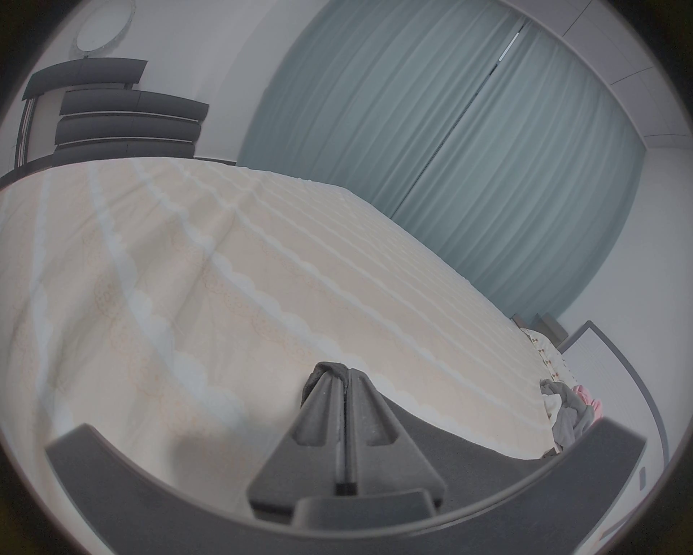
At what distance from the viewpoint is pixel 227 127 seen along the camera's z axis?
1.28 meters

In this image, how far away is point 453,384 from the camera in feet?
0.61

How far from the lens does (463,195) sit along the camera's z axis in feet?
3.55

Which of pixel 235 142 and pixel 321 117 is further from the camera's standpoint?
pixel 235 142

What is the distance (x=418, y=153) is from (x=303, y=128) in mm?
963

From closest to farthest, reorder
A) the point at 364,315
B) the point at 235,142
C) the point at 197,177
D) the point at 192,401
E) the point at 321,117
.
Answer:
the point at 192,401, the point at 364,315, the point at 197,177, the point at 321,117, the point at 235,142

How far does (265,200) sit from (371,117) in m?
1.36

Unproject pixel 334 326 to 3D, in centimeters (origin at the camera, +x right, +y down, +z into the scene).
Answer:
(-0.9, 4.5, 17.0)

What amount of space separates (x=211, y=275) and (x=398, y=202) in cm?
133.4

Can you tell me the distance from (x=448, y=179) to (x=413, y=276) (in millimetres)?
1087

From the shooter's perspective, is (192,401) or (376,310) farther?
(376,310)

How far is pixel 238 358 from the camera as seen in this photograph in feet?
0.33

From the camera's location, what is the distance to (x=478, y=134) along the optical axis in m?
0.90

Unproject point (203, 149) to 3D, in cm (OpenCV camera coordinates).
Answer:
(-130.2, -118.7, 126.9)

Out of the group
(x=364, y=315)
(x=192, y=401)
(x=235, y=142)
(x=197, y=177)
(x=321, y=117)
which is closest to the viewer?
(x=192, y=401)

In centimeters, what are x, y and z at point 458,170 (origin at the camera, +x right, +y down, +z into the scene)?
(76.7, -71.8, 104.5)

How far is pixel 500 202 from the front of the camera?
100.2cm

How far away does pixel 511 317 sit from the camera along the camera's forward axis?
4.024ft

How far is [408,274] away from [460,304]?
203 mm

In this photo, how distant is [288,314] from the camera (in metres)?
0.15

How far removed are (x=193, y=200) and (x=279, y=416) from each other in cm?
25.9

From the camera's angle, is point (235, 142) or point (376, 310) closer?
point (376, 310)

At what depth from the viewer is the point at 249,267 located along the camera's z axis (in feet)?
0.55
